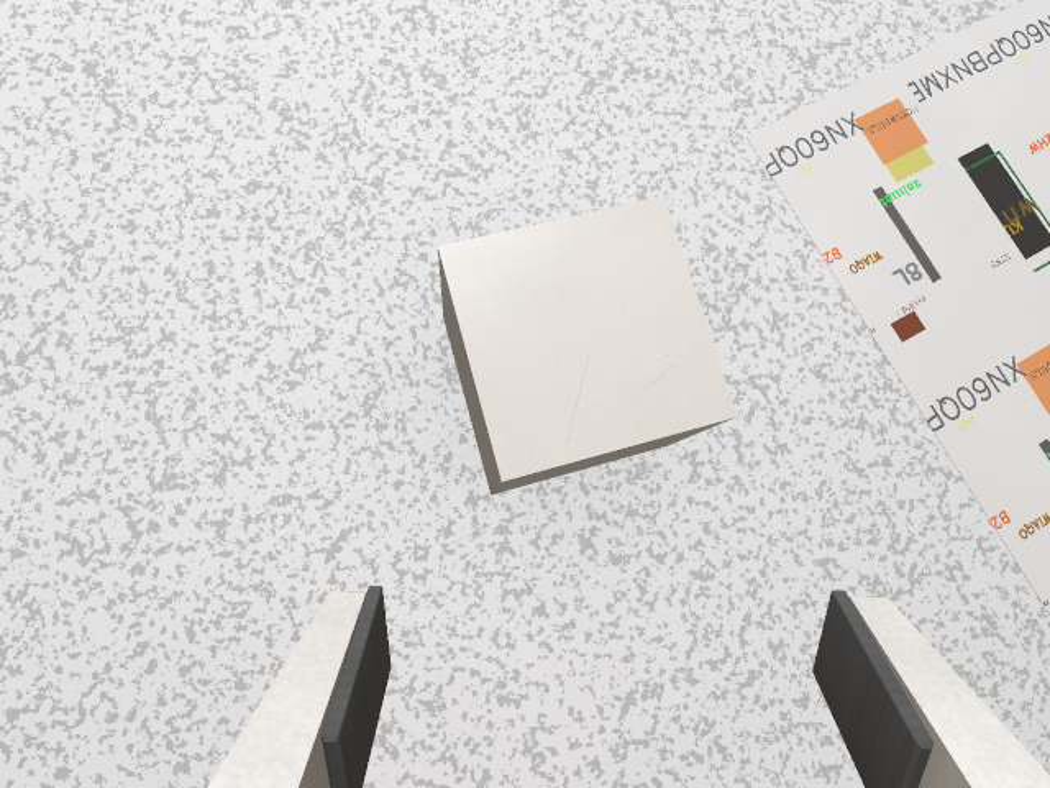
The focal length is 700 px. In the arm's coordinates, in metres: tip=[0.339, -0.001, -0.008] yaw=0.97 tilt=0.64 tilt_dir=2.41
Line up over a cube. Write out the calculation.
Cube: pixel (579, 342)
Spot straight below the gripper: (539, 585)
Gap right in the image ≈ 0.002 m
Gap up in the image ≈ 0.051 m
Image right, in the arm's axes = (cos(yaw), sin(yaw)) = (cos(0.97), sin(0.97)) = (0.565, 0.825)
Image up, in the arm's axes = (-sin(yaw), cos(yaw)) = (-0.825, 0.565)
Move = gap right × image right + gap up × image up = 0.002 × (0.565, 0.825) + 0.051 × (-0.825, 0.565) = (-0.041, 0.030) m
New position = tip + move = (0.339, -0.001) + (-0.041, 0.030) = (0.298, 0.029) m
Distance to move = √((-0.041)² + 0.030²) = 0.051 m
Lined up already (within 0.02 m)? 0.051 ≥ 0.02, so no
